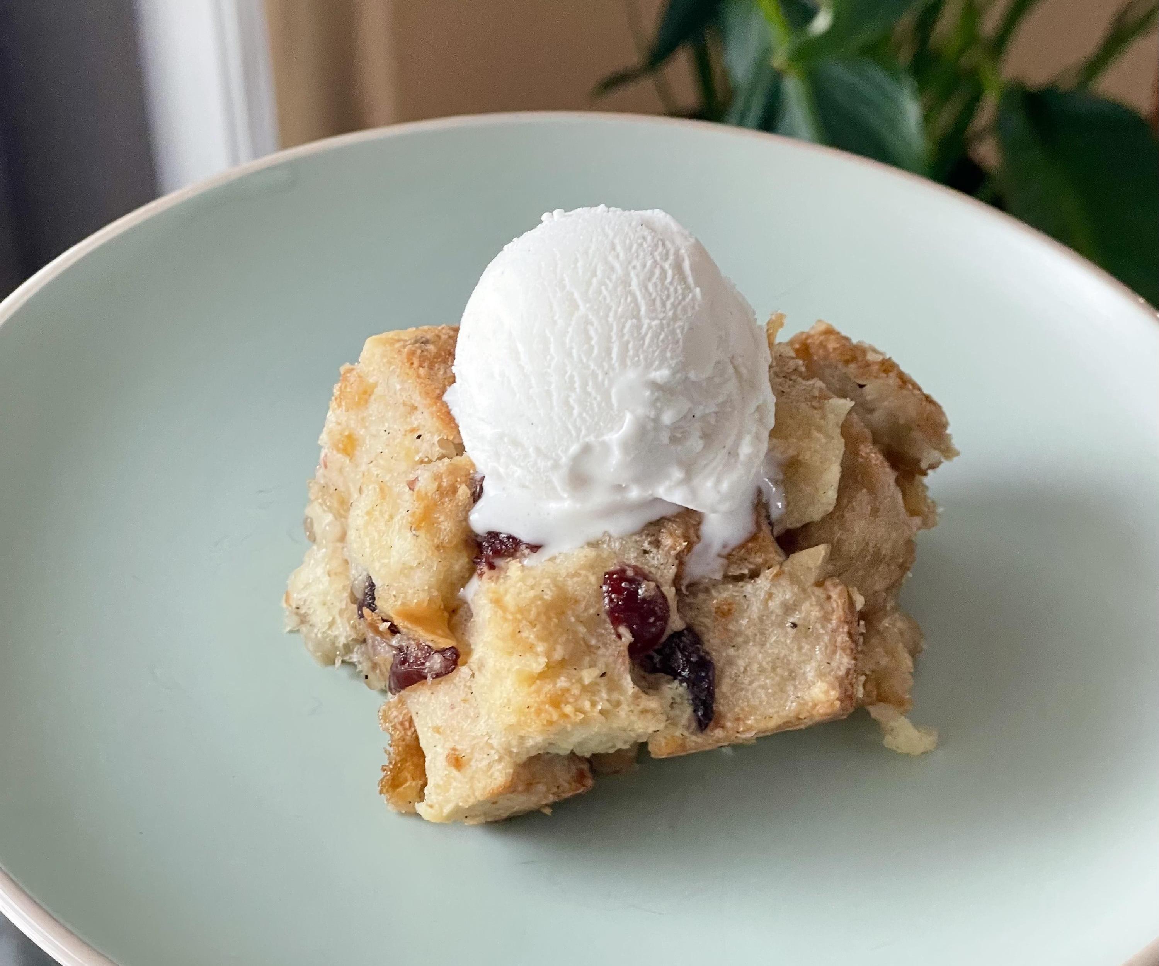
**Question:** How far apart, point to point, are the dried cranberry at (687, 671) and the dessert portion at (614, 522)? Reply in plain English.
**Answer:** Best guess: 3 cm.

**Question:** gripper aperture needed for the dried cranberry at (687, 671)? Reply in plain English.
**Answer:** About 1 cm across.

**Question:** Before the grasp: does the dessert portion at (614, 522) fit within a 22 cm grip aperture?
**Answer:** Yep.

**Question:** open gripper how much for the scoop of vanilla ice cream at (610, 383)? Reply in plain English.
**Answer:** That'd be about 5 cm.

